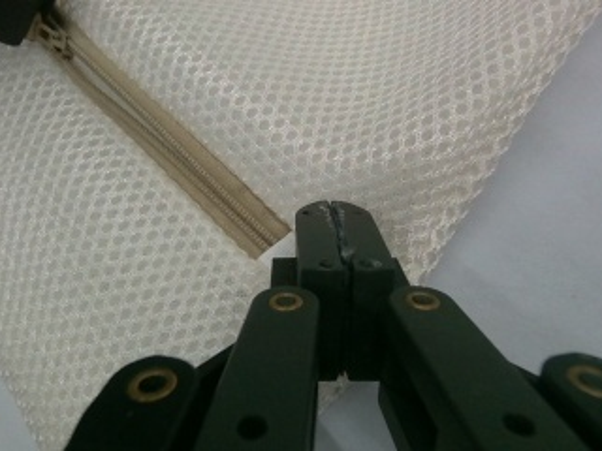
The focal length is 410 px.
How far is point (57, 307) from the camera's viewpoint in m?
0.101

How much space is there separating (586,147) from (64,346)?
14.9cm

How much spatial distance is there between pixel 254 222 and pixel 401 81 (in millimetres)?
54

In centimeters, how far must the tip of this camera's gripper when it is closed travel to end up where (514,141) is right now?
6.4

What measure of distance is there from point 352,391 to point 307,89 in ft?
0.260

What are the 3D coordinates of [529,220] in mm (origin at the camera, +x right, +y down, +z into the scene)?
(63, -1, 111)

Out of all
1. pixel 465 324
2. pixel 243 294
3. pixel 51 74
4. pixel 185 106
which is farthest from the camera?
pixel 51 74

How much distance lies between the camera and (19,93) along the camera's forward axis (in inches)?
5.52

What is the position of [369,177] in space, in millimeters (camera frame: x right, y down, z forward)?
(16, -11, 94)

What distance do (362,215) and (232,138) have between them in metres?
0.042

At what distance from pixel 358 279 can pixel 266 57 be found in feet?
0.262

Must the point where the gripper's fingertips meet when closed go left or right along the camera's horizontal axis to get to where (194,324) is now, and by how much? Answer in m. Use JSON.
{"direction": "left", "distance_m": 0.034}

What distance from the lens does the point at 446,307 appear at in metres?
0.067

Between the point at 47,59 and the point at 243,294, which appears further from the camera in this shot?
the point at 47,59

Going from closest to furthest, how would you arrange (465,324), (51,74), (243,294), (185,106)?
(465,324) < (243,294) < (185,106) < (51,74)

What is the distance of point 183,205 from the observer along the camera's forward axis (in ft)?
0.346

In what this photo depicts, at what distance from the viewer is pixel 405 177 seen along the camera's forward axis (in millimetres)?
92

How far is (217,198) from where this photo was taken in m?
0.105

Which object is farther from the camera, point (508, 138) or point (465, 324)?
point (508, 138)

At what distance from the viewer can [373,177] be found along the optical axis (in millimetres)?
93

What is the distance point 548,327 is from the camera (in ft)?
0.324

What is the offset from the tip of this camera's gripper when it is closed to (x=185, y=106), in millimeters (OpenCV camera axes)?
(-43, -40, 3)

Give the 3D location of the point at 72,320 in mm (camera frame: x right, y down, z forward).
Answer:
(-55, 23, 99)

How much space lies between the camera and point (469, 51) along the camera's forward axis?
0.333 ft

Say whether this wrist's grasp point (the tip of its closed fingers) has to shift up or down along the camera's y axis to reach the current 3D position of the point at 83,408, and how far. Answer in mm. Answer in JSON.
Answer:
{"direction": "down", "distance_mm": 34}

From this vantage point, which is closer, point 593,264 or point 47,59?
point 593,264

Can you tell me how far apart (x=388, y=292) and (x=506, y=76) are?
0.060 m
